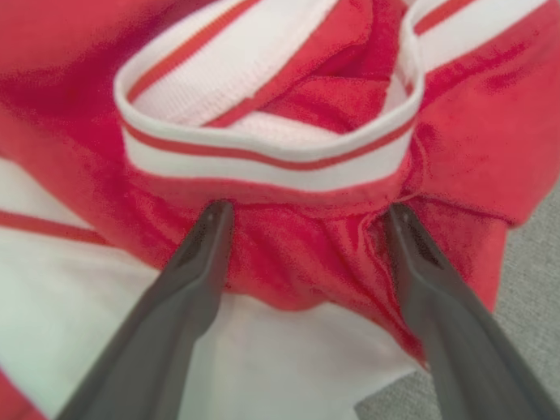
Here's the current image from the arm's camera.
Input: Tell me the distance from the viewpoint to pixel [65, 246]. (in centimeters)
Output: 10
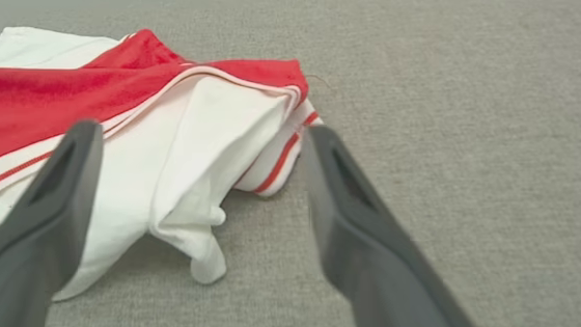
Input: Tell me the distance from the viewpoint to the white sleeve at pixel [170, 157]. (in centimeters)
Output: 19
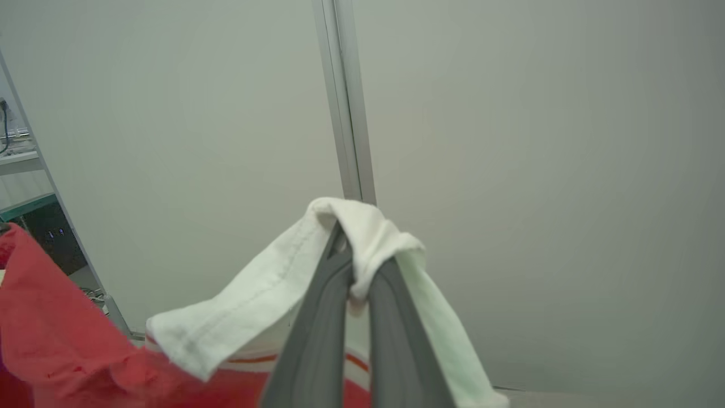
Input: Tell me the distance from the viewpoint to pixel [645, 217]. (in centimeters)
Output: 46
